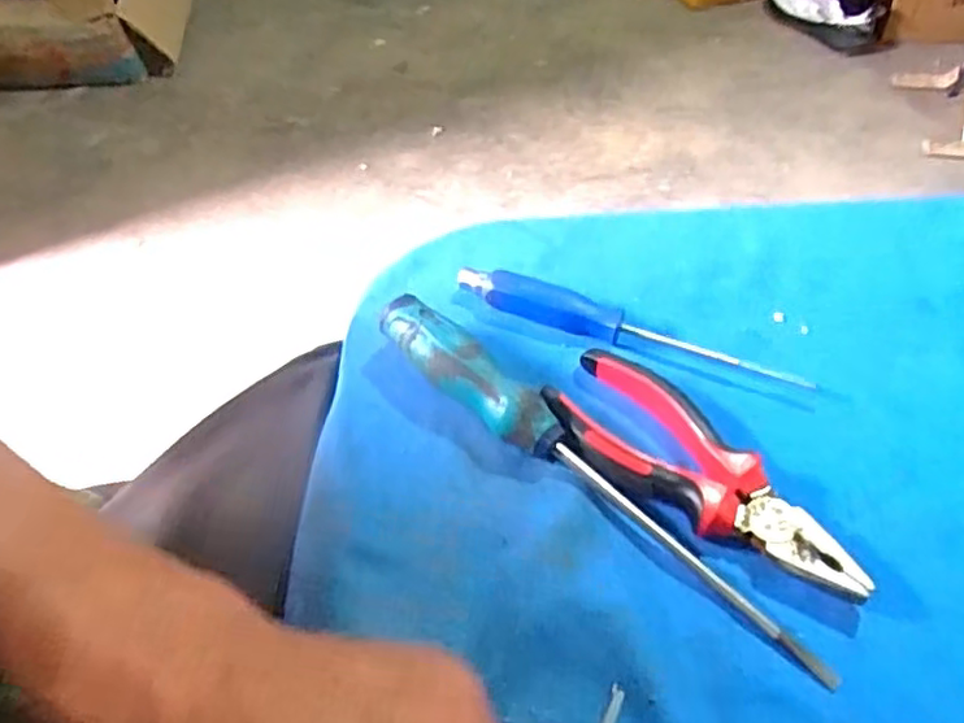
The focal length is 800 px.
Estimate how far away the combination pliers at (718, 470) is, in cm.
36.8
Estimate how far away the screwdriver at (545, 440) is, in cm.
36.0
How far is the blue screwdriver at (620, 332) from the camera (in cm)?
42.7
